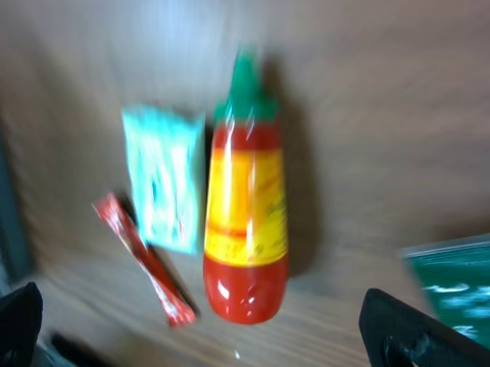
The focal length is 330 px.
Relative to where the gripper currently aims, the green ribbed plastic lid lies 3 cm to the right and 3 cm up.
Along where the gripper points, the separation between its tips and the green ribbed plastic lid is 14 cm.
